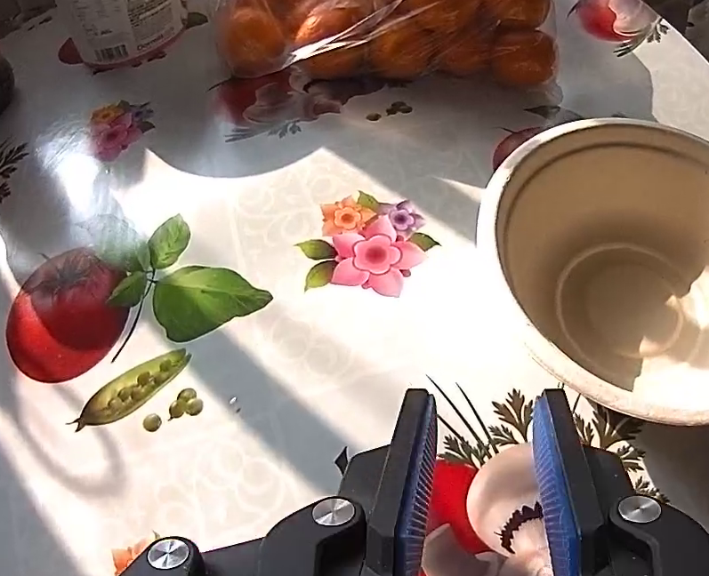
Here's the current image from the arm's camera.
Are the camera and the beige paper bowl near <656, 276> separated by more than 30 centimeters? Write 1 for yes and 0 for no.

0

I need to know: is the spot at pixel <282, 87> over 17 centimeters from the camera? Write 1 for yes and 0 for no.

1

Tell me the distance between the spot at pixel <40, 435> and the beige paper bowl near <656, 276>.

It's about 26.8 centimeters.

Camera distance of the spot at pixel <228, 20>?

27.5 centimeters from the camera.

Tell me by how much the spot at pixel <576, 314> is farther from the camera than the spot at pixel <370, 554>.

by 12.5 centimeters

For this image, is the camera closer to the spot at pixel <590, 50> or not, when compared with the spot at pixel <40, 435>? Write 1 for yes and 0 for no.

0

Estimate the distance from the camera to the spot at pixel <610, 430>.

I'd say 18.1 centimeters.

